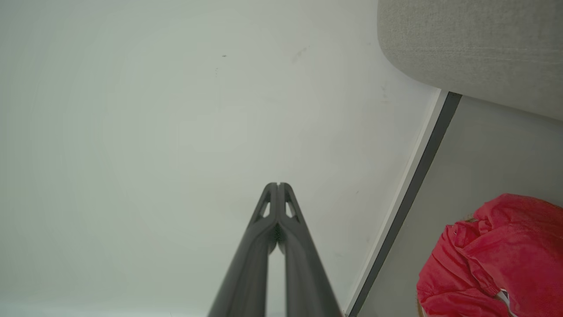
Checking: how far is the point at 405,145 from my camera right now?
I'd say 58.9 centimeters.

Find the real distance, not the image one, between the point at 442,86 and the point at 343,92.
Somewhere around 26.3 centimeters.

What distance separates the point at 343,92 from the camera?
Estimated at 51.7 centimeters.

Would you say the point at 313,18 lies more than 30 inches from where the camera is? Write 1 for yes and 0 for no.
0

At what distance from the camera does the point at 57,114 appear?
About 49.9 centimeters from the camera.

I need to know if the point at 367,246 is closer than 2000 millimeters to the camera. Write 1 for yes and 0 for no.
1

